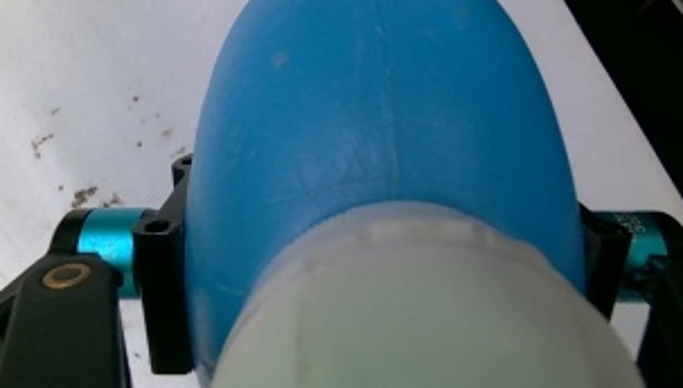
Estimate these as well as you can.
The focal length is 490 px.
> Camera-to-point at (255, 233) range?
From where the picture was taken, the point at (255, 233) is about 8.2 centimetres away.
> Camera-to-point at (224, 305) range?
From where the picture was taken, the point at (224, 305) is about 8.5 centimetres away.
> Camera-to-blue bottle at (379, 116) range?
From where the picture was taken, the blue bottle at (379, 116) is about 8.4 centimetres away.
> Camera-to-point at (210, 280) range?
From where the picture was taken, the point at (210, 280) is about 8.7 centimetres away.
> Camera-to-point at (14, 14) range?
From where the picture was taken, the point at (14, 14) is about 22.3 centimetres away.
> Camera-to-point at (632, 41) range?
From where the picture was taken, the point at (632, 41) is about 32.0 centimetres away.
